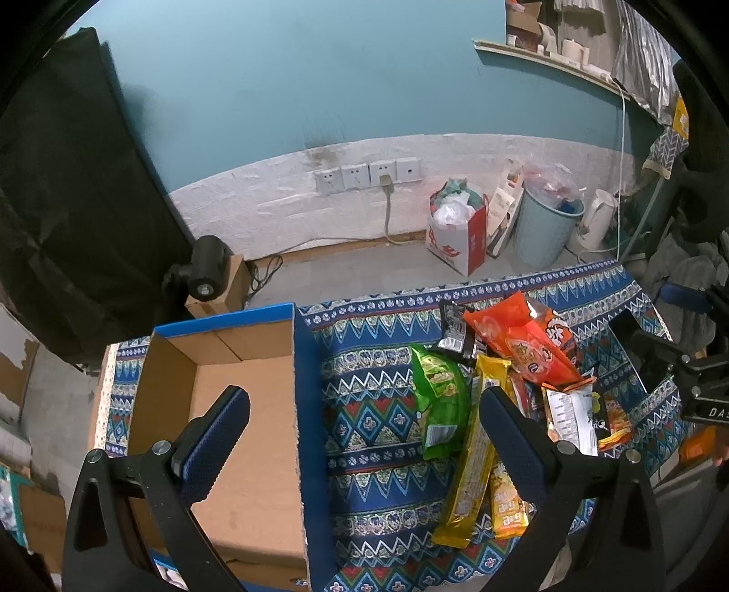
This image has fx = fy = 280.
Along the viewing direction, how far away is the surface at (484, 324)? 0.300 m from the camera.
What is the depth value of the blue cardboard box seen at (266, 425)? It's 0.331 m away.
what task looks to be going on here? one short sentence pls The robot seems to be packing snack packets into an open box.
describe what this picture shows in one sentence A wide-angle view past dark gripper fingers of a table with a patterned cloth, an empty open cardboard box on the left and a pile of colorful snack packets on the right, with a blue and white wall behind.
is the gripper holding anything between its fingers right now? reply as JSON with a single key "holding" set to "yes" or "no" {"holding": "no"}
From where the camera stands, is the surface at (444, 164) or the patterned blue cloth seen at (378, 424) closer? The patterned blue cloth seen at (378, 424).
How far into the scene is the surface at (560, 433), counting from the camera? 0.232 m, roughly.
